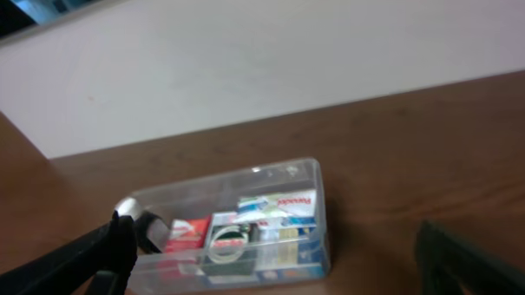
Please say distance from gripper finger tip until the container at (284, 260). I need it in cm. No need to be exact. 27 cm
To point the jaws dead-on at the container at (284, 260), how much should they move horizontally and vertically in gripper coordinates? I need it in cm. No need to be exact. right by 1 cm and down by 21 cm
